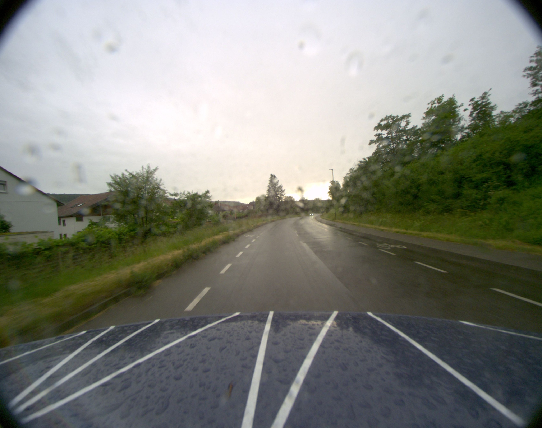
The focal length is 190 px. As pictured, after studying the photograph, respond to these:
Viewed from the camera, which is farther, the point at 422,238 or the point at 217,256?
the point at 422,238

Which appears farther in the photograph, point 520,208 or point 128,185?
point 128,185

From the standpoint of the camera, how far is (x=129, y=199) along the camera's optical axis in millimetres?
12580

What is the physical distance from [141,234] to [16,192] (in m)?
14.7

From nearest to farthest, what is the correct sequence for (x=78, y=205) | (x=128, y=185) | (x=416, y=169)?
(x=128, y=185)
(x=416, y=169)
(x=78, y=205)

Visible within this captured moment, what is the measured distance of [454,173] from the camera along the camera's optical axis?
1121cm

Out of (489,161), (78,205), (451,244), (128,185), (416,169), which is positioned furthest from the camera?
(78,205)

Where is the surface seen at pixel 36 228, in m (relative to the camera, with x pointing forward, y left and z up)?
(18.72, 23.17, -1.20)

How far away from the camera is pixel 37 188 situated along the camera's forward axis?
1889cm

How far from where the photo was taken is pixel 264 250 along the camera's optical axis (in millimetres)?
8971

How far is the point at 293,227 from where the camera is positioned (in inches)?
851

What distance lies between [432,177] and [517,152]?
3712 millimetres

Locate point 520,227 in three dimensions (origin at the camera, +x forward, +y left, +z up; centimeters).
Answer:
(721, -943, -42)

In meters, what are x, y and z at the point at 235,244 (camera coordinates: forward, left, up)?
(10.85, 2.07, -1.63)

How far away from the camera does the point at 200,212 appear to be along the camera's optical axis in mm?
16273

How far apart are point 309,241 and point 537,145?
36.3 ft

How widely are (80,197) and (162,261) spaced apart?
57307 millimetres

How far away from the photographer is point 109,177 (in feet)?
42.7

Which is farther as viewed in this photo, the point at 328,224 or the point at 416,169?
the point at 328,224

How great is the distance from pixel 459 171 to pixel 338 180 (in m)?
47.5

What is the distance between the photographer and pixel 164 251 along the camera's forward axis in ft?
24.0

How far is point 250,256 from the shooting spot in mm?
7662

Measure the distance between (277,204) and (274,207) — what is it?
2.20 meters
